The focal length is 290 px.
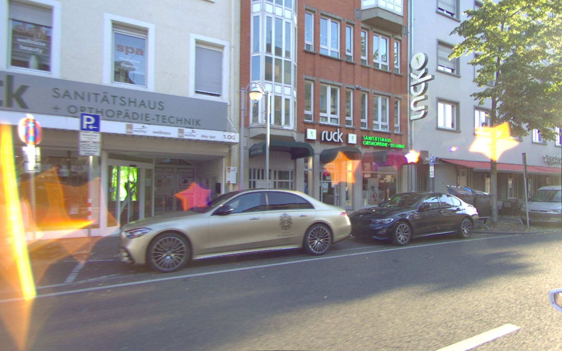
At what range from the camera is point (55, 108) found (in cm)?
714

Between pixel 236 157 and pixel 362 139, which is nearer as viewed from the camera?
pixel 236 157

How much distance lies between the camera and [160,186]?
47.1 feet

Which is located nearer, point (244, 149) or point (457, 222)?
point (457, 222)

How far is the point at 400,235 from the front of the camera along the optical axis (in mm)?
7791

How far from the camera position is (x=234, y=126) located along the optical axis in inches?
412

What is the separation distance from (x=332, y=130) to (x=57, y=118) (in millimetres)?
9146

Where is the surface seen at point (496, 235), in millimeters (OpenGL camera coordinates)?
(6808, -1762, -9203)

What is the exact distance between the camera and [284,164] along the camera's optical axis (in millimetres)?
11494

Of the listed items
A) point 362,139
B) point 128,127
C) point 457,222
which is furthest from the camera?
point 362,139

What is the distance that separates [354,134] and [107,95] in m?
9.37

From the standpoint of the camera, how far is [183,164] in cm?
1488

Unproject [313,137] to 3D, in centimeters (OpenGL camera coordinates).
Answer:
(125, 159, -1196)

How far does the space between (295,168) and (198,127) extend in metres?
4.33

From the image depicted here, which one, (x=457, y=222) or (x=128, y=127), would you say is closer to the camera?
(x=128, y=127)

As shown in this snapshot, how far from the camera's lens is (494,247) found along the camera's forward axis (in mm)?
7114

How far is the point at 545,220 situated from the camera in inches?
538

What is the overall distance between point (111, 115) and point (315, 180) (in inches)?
296

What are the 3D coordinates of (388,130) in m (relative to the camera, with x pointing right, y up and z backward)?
(5.07, 2.18, -13.91)

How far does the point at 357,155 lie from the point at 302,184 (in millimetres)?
2443

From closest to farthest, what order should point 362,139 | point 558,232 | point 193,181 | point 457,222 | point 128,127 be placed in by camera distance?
point 128,127 < point 457,222 < point 558,232 < point 362,139 < point 193,181

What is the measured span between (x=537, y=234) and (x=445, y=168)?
276 inches

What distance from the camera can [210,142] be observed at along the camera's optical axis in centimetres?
964
